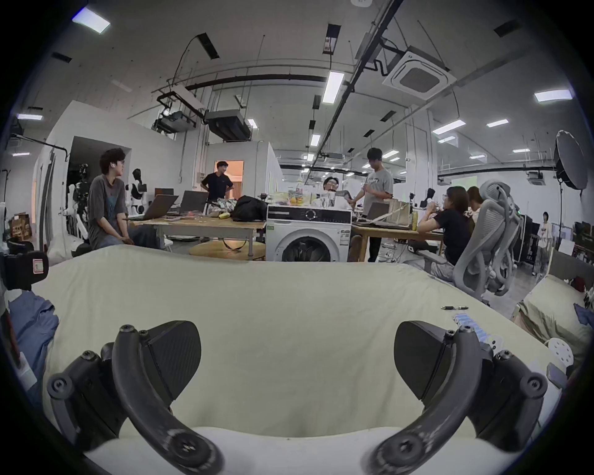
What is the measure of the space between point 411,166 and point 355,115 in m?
3.209

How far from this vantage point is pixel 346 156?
7.997 metres

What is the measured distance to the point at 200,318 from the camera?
1.202 ft

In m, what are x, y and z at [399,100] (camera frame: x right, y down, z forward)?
(3.685, -4.964, 4.326)

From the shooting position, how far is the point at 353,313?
1.446 ft

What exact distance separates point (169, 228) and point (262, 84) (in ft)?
20.119

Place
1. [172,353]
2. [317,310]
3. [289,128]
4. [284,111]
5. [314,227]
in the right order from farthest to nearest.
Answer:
1. [289,128]
2. [284,111]
3. [314,227]
4. [317,310]
5. [172,353]

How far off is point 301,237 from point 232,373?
100.0 centimetres

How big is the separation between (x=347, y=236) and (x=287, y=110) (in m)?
7.113

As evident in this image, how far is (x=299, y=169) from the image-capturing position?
751.4 centimetres

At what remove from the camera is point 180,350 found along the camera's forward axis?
6.7 cm

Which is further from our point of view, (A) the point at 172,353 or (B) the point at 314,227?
(B) the point at 314,227

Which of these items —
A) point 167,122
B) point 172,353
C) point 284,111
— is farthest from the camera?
point 284,111

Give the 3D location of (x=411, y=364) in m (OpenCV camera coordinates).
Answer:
(0.062, 0.068, 0.065)

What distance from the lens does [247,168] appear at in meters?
5.713

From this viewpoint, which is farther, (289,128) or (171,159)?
(289,128)

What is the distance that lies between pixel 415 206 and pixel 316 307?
16.807 ft

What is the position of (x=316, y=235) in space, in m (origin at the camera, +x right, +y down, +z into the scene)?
(0.132, -0.016, 1.189)

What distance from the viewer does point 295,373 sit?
247 millimetres

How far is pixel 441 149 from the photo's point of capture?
16.293 ft

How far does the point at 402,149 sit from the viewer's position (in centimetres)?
613.3

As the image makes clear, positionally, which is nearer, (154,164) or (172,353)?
(172,353)

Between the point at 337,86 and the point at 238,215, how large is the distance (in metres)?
3.546
